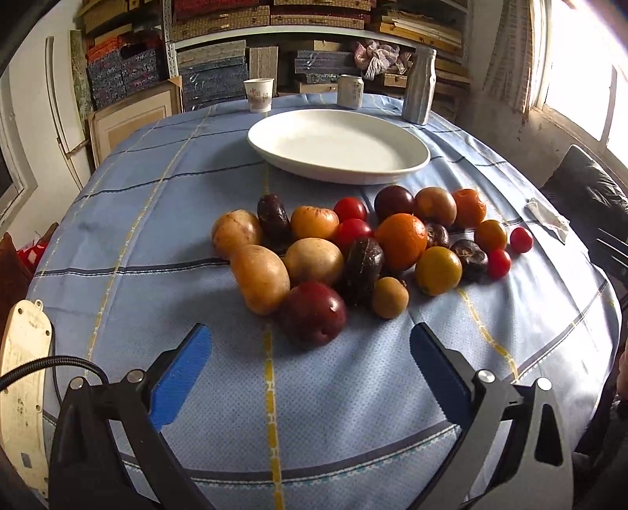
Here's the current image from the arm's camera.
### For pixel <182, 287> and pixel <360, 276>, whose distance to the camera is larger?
Pixel <182, 287>

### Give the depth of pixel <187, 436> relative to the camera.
~9.8cm

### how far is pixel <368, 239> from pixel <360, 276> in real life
~2.7cm

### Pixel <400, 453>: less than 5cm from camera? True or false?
False

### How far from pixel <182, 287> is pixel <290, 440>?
~13.9cm

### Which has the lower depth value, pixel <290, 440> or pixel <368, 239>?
Pixel <290, 440>

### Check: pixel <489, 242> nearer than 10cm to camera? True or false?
False

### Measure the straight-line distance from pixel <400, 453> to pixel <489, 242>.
~20.2cm

